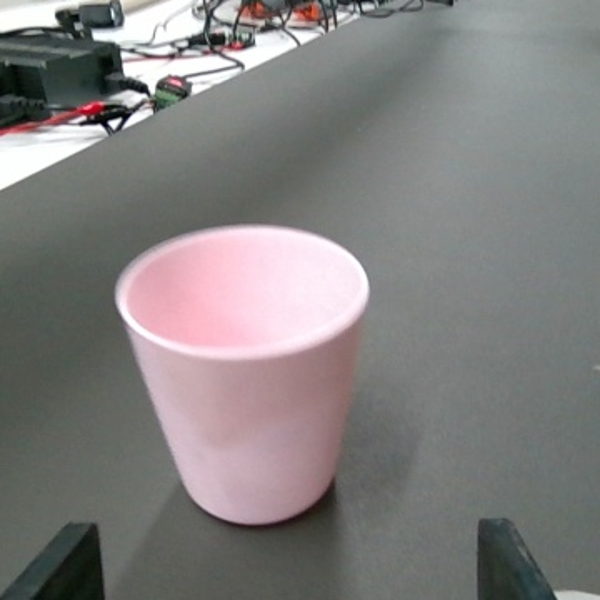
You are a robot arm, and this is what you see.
real length of the cup at (x=240, y=314)? Tell me briefly. -> close to 10.0 centimeters
camera to the cup at (x=240, y=314) distance pls
Tell me briefly. -> Somewhere near 23.8 centimeters.
How wide does the cup at (x=240, y=314) measure? Tell me briefly. -> Just about 6.6 centimeters.
